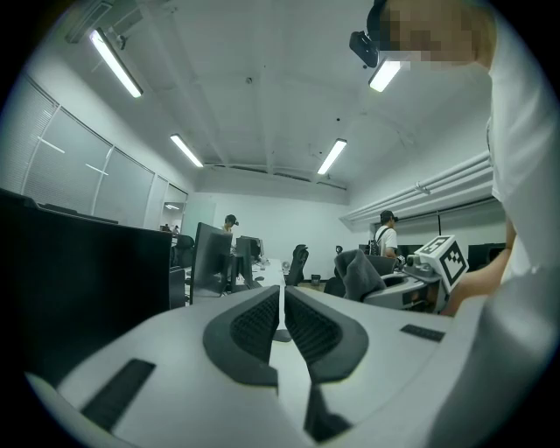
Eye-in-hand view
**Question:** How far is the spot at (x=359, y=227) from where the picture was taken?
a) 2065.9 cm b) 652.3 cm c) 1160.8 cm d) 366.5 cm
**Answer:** d) 366.5 cm

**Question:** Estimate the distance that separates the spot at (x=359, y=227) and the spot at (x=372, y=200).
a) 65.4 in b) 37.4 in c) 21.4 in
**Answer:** b) 37.4 in

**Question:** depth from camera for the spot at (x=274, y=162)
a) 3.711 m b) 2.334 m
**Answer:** a) 3.711 m

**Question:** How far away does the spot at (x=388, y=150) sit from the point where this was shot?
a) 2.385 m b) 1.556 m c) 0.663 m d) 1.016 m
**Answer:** a) 2.385 m

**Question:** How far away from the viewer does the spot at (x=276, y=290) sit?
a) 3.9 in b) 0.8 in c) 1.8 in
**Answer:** a) 3.9 in

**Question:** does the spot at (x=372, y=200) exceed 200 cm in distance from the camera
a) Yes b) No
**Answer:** a) Yes

